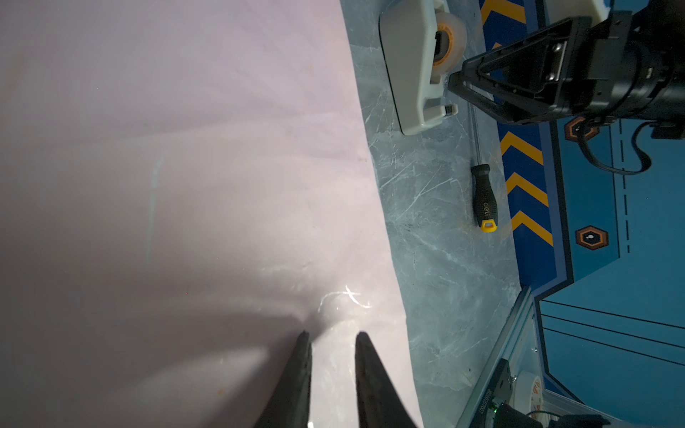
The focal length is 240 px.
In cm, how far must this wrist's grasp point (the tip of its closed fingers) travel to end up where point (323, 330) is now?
0.8

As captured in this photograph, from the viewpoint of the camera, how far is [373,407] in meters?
0.061

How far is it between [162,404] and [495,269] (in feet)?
1.653

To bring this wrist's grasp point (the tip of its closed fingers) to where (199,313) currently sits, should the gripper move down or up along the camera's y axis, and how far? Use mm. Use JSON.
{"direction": "up", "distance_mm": 22}

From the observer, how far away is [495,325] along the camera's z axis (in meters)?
0.426

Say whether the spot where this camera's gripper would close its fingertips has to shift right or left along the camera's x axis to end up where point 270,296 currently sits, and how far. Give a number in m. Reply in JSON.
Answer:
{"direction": "left", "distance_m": 0.022}

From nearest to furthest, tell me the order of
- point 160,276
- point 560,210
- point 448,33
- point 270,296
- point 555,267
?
point 160,276 < point 270,296 < point 448,33 < point 560,210 < point 555,267

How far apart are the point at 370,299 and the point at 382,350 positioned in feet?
0.086

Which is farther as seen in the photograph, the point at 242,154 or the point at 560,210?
the point at 560,210

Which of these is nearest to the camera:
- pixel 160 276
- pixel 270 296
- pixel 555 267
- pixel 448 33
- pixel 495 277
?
pixel 160 276

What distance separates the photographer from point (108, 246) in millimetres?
60

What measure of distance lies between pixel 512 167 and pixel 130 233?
644 millimetres

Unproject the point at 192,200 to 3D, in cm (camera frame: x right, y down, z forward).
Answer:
(-4.2, -0.3, 7.1)

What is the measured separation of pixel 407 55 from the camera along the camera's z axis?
0.235 meters

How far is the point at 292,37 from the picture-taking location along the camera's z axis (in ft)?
0.318

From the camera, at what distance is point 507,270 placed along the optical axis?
18.70 inches

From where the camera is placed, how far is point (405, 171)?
270 millimetres

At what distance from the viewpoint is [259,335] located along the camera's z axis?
0.084 m

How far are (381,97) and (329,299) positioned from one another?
210mm

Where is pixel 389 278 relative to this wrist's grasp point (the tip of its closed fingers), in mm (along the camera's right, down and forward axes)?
(30, -17, 32)

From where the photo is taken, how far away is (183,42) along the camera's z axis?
72 millimetres

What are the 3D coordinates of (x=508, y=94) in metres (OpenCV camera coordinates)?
(0.160, -0.098, 0.218)

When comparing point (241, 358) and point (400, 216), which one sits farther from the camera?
point (400, 216)

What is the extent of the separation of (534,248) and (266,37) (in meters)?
0.668

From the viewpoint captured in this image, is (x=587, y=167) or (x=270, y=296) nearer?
(x=270, y=296)

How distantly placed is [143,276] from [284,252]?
0.041m

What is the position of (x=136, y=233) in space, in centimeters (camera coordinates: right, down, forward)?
(-5.2, 0.6, 6.3)
